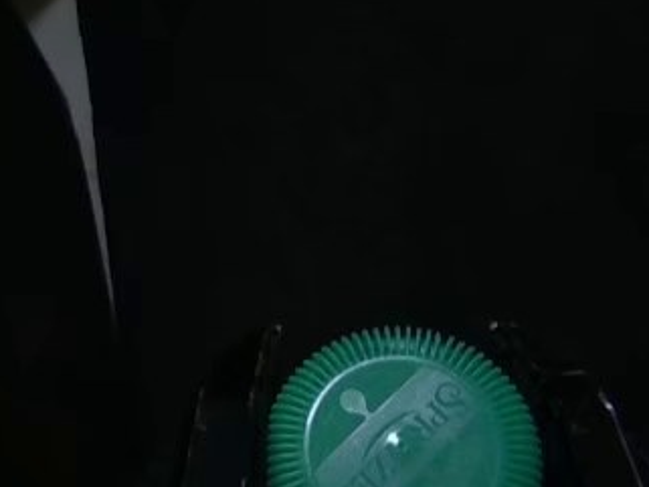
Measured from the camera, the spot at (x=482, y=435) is 8 centimetres away.
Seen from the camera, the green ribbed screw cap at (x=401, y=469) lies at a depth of 8 centimetres.
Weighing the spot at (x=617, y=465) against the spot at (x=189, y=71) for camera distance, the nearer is the spot at (x=617, y=465).
